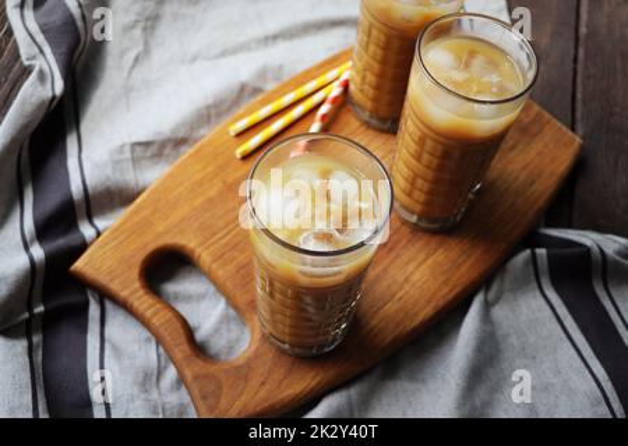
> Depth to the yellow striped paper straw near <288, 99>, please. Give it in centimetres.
The depth is 83.6 cm.
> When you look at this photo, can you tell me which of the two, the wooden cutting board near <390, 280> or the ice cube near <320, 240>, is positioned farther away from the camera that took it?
The farther one is the wooden cutting board.
